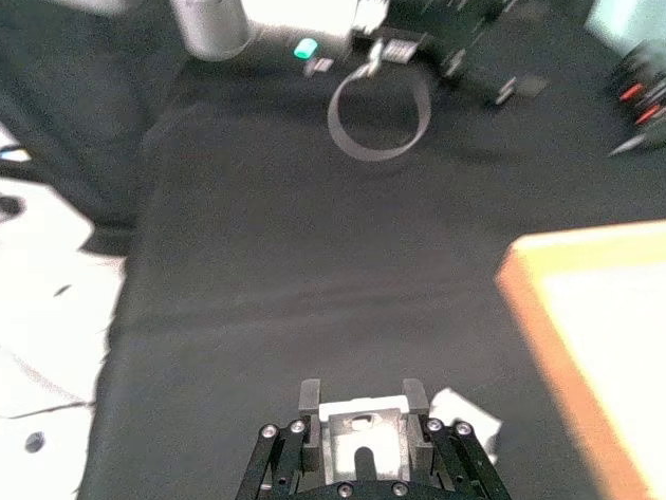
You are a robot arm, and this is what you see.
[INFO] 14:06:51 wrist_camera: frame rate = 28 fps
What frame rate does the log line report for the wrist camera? The log line reports a frame rate of 28 fps.
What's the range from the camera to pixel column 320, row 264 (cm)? 31.9 cm
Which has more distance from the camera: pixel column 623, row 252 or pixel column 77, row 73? pixel column 77, row 73
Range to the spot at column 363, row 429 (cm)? 14.5 cm
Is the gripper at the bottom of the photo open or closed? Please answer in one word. Open
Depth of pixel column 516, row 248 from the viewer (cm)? 28.4 cm
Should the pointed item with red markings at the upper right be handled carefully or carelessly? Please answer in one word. Carefully
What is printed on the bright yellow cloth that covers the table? The cloth is black, not yellow.
